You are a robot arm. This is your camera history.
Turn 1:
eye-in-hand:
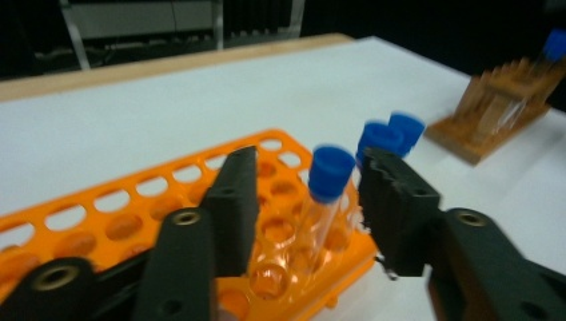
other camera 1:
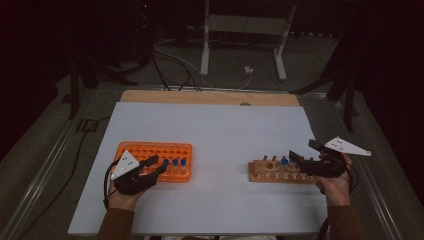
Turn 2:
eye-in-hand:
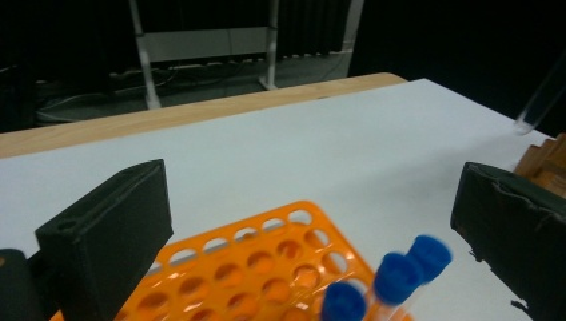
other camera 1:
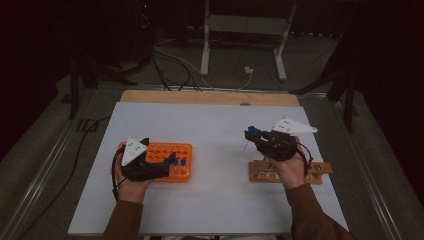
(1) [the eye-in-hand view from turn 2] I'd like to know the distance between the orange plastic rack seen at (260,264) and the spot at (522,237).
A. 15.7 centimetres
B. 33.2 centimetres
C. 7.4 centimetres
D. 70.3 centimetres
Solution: A. 15.7 centimetres
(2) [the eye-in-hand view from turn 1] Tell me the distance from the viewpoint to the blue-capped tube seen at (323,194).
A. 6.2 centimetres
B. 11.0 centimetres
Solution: B. 11.0 centimetres
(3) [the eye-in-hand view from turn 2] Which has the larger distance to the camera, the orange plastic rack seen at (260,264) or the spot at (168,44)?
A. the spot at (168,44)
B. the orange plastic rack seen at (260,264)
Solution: A. the spot at (168,44)
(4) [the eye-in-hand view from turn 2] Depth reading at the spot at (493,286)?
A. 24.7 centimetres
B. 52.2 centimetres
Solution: A. 24.7 centimetres
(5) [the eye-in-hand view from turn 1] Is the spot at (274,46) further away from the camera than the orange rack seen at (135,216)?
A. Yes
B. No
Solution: A. Yes
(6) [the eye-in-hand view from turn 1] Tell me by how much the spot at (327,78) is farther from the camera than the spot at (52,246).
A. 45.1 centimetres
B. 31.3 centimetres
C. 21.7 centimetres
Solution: B. 31.3 centimetres
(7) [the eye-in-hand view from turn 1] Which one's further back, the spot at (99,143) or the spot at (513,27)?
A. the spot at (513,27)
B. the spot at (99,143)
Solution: A. the spot at (513,27)
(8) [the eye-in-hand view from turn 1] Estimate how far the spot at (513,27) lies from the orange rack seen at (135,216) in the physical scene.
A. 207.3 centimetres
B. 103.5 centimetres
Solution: B. 103.5 centimetres
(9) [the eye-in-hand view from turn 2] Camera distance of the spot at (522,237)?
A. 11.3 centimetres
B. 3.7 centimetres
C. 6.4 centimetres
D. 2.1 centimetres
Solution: C. 6.4 centimetres
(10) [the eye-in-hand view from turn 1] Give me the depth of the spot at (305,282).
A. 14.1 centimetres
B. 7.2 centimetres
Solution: A. 14.1 centimetres
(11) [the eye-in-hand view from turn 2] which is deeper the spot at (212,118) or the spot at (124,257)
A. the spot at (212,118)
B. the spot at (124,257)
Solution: A. the spot at (212,118)
